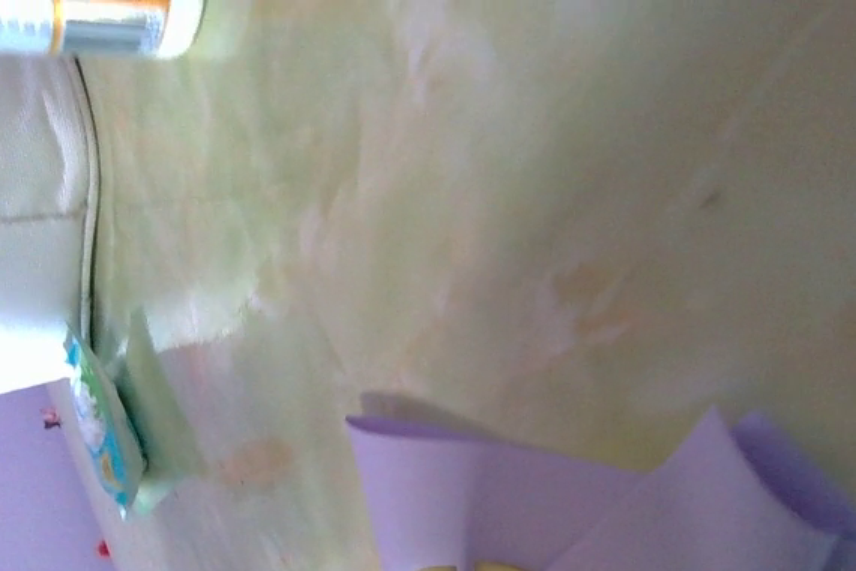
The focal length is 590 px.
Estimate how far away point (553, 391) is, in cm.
7.3
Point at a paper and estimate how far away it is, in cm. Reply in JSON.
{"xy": [732, 544], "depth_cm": 6.0}
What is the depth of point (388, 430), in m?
0.11
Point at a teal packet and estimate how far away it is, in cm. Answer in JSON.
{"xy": [111, 442], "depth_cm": 26.3}
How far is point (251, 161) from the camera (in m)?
0.12
